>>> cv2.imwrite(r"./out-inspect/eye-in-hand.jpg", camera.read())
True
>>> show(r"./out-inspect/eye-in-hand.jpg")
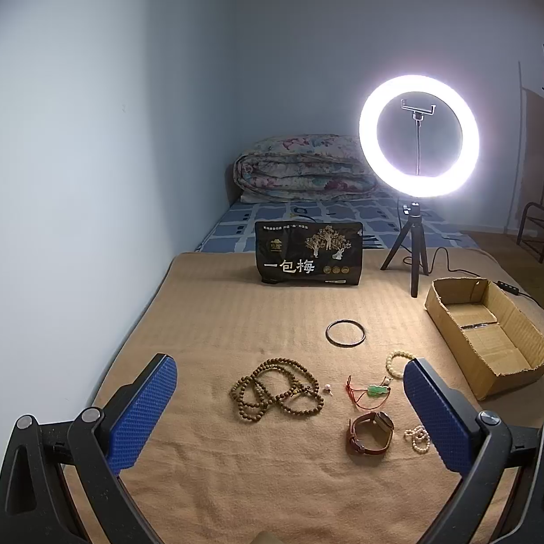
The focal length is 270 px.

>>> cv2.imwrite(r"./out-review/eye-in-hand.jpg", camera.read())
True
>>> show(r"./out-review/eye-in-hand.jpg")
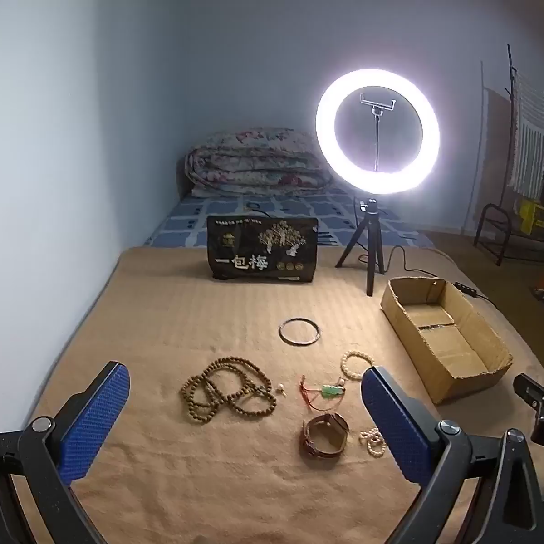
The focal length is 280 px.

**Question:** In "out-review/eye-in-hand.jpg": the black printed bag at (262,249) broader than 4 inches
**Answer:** yes

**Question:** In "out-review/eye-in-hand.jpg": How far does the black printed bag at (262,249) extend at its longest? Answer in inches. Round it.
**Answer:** 9

